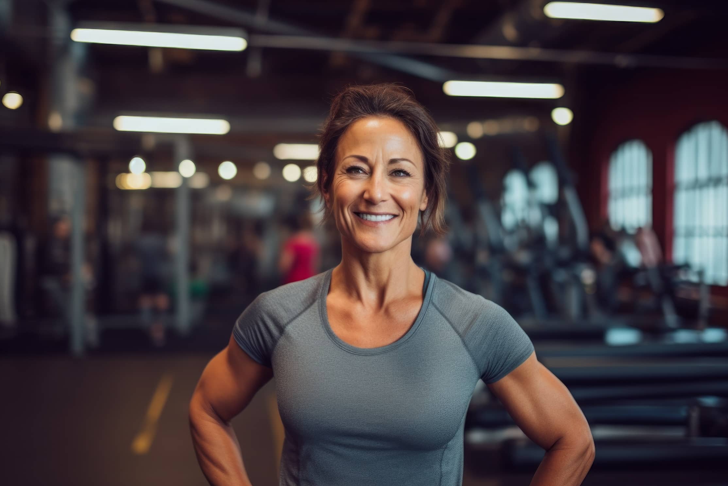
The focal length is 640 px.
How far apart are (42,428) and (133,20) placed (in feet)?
24.6

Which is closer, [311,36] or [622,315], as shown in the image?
[311,36]

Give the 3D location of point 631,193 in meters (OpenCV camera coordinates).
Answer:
(4.64, -0.86, 11.18)

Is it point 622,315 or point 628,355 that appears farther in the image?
point 622,315

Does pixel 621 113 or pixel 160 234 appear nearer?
pixel 160 234

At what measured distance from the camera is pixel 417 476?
1.09 meters

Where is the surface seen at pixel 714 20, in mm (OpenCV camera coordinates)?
(4709, -2985, 8677)

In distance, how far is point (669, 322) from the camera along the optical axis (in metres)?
7.09

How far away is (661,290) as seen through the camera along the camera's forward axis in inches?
284

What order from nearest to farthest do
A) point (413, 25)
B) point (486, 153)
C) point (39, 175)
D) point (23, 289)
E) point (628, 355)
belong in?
1. point (628, 355)
2. point (23, 289)
3. point (39, 175)
4. point (413, 25)
5. point (486, 153)

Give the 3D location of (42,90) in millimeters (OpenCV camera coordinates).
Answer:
(-4356, -2064, 8701)

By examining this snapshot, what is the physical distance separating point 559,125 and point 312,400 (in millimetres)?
12588

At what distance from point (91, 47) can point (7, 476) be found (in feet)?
28.1

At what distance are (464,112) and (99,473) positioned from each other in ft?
33.0

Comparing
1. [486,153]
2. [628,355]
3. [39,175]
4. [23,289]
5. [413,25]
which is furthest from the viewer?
[486,153]

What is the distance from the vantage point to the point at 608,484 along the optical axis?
331cm

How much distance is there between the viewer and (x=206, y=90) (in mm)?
11719

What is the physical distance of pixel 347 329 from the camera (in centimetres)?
114

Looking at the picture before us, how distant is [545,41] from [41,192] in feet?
22.8

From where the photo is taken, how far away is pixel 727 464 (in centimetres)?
341

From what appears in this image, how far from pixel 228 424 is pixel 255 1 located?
30.1 feet

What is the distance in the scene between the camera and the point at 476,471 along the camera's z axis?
348 cm

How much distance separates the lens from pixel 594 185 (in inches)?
483
